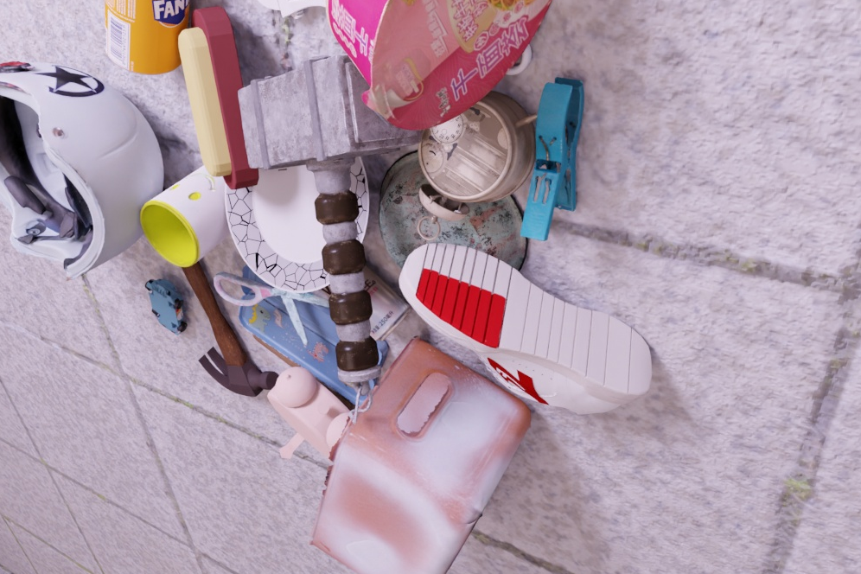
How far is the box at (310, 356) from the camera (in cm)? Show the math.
Edges: (239, 310), (354, 393)
Real size across the line of sight ~ 17.5 cm
Apparent size = sqrt((354 - 239)**2 + (393 - 310)**2) = 142 px
Focal length ~ 790 px
Distance from the camera = focal length * real size / apparent size = 790 * 17.5 / 142 = 97.4 cm
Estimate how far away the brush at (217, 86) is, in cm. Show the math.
Edges: (200, 8), (233, 189)
Real size across the line of sight ~ 17.8 cm
Apparent size = sqrt((233 - 200)**2 + (189 - 8)**2) = 184 px
Distance from the camera = focal length * real size / apparent size = 790 * 17.8 / 184 = 76.4 cm
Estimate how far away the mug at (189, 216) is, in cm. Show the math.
Edges: (146, 238), (225, 184)
Real size across the line of sight ~ 10.7 cm
Apparent size = sqrt((225 - 146)**2 + (238 - 184)**2) = 96 px
Distance from the camera = focal length * real size / apparent size = 790 * 10.7 / 96 = 88.1 cm
